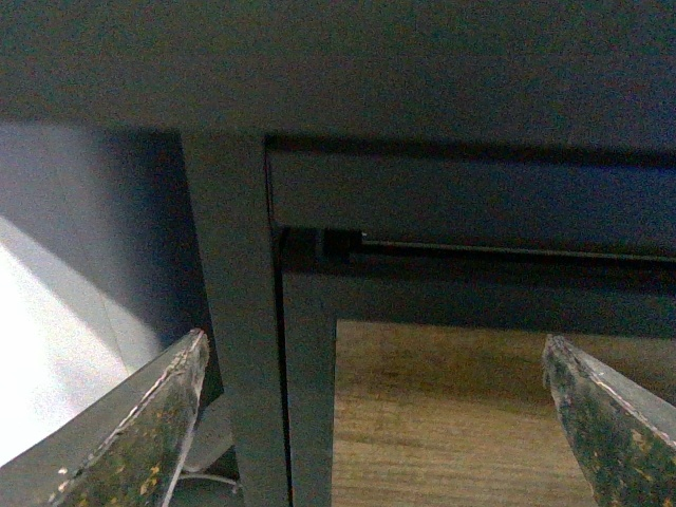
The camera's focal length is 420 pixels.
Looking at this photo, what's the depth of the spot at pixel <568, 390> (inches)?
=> I'd estimate 3.6 in.
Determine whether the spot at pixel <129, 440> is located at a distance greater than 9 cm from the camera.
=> no
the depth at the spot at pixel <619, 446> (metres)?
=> It's 0.077 m away.
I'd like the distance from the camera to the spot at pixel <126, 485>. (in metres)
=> Close to 0.069 m.
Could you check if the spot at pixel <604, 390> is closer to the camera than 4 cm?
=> no
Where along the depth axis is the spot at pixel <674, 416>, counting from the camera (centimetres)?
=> Roughly 7.2 cm.
